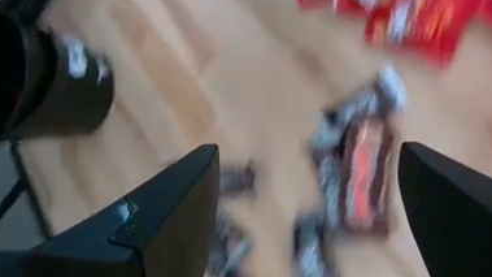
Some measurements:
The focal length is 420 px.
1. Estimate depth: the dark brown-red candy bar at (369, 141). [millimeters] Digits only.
314
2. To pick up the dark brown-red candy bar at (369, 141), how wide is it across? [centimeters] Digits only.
3.6
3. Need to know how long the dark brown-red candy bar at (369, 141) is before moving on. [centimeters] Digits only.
8.8
